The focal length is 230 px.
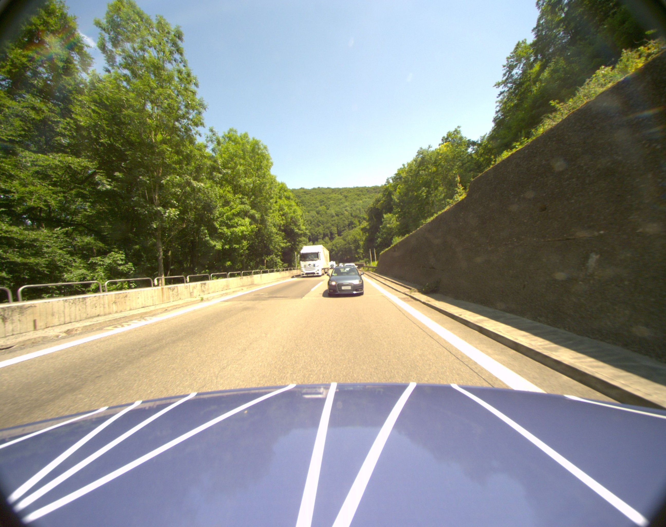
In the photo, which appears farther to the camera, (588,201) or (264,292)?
(264,292)

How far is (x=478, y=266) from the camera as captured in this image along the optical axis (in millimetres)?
7236

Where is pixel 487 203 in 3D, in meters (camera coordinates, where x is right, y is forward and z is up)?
(4.99, 7.62, 2.02)

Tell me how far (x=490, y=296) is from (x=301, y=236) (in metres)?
48.5

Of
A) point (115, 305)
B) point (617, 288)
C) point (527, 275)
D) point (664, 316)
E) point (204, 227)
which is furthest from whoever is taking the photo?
point (204, 227)

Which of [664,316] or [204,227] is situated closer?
[664,316]

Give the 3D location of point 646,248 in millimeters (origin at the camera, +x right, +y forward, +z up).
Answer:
(4416, 3309, 254)

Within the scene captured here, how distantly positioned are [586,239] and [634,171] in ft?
3.77

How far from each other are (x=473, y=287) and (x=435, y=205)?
143 ft

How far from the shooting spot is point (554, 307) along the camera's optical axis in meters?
4.43

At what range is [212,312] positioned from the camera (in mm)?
9011

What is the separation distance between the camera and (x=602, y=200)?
410 cm

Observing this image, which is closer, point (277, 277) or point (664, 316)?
point (664, 316)

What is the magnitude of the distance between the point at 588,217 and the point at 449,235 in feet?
18.7

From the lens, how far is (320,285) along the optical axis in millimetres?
18148

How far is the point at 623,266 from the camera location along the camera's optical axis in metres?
3.53

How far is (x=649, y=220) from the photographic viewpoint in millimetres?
3363

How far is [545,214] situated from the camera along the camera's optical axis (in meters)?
5.19

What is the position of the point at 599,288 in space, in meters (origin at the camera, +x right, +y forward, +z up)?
(4.27, 3.77, -0.36)

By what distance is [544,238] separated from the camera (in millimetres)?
5051

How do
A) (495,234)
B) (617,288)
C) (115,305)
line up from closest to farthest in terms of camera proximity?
(617,288)
(495,234)
(115,305)

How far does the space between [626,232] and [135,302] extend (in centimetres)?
1278

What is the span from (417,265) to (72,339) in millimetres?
13667
